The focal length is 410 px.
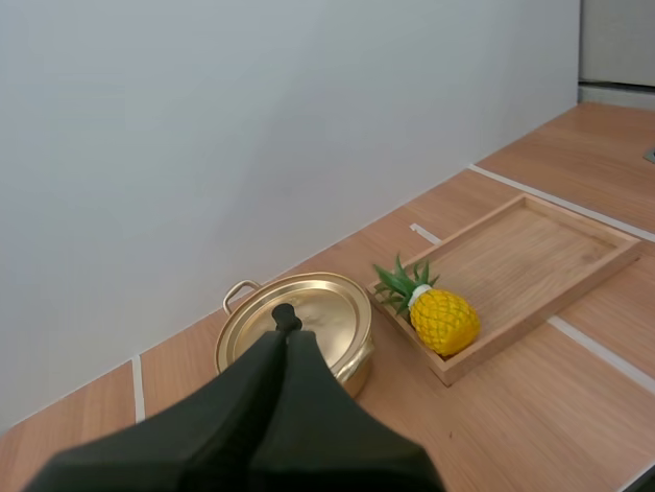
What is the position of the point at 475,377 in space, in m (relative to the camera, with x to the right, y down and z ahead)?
(0.144, 0.129, 0.393)

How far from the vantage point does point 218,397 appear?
0.254 ft

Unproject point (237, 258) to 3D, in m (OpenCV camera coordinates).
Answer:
(-0.130, 0.018, 0.588)

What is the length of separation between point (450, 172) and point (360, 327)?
0.398 metres

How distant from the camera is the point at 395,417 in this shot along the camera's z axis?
1.275ft

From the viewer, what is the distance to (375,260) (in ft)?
1.911

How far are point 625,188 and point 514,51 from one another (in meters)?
0.271

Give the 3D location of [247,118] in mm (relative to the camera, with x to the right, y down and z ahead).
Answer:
(-99, -158, 504)

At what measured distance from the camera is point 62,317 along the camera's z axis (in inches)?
20.43

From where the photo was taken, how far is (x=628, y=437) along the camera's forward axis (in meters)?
0.312

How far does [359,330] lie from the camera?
38.8 centimetres

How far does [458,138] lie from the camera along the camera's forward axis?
0.660 metres

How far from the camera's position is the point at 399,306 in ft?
1.420

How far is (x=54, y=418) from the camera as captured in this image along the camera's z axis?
542 millimetres

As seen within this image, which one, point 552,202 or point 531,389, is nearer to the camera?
point 531,389

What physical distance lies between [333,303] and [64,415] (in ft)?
1.343

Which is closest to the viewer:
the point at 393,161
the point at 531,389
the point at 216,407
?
the point at 216,407

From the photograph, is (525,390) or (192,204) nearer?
(525,390)

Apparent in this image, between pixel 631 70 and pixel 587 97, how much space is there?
0.085m

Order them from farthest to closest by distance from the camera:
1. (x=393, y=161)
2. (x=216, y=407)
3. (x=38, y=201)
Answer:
(x=393, y=161)
(x=38, y=201)
(x=216, y=407)

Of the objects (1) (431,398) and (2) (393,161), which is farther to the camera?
(2) (393,161)

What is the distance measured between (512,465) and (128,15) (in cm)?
54.6

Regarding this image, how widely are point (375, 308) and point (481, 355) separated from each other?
0.488 feet
